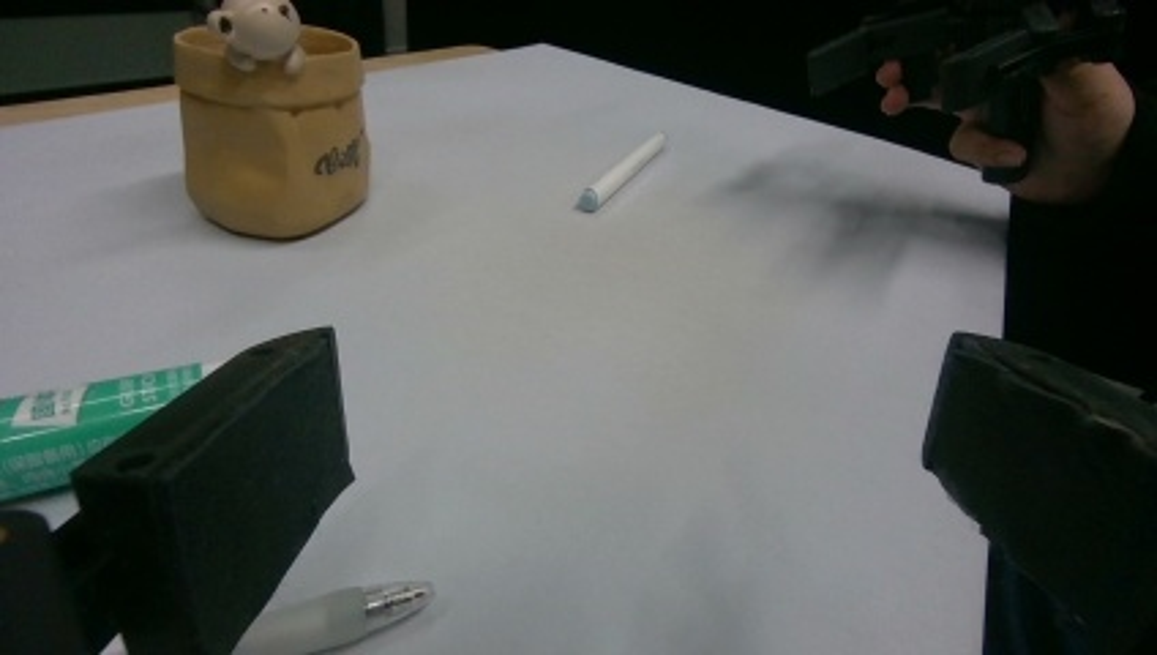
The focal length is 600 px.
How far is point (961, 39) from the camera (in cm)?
32.5
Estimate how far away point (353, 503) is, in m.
0.166
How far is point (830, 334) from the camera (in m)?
0.275
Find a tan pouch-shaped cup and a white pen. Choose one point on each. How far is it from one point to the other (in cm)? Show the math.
Tan pouch-shaped cup: at (271, 121), depth ≈ 24.5 cm
White pen: at (628, 167), depth ≈ 38.4 cm
Gap across the image ≈ 16.1 cm
Depth gap = 38.4 - 24.5 = 13.9 cm
Straight-line distance = √(gap across the image² + depth gap²) = √(16.1² + 13.9²) = 21.3 cm
